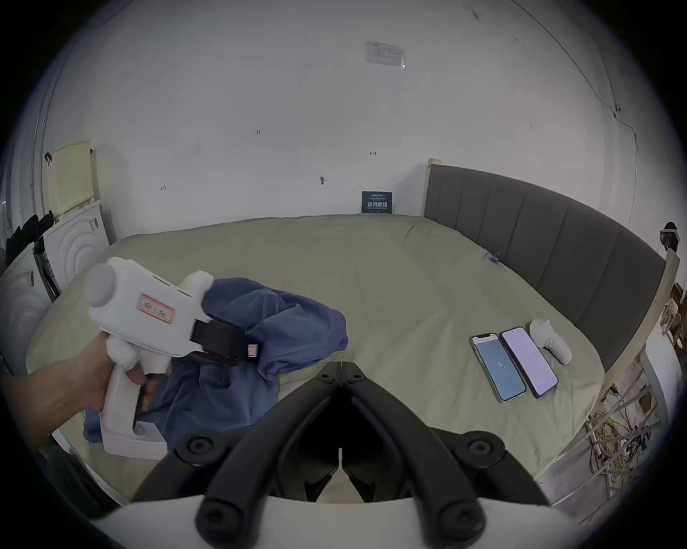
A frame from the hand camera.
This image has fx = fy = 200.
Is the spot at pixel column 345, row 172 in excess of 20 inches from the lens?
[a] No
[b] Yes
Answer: b
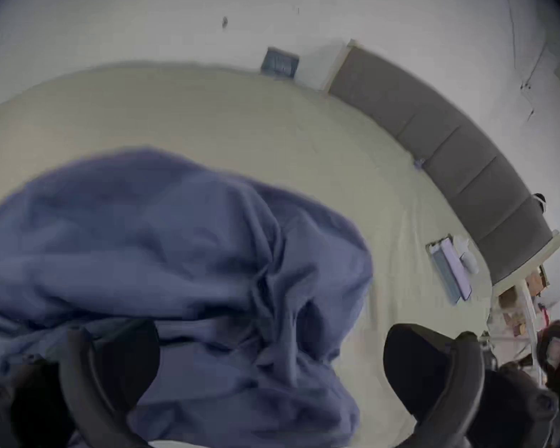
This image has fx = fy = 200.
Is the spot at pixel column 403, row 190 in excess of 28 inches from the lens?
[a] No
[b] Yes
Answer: a
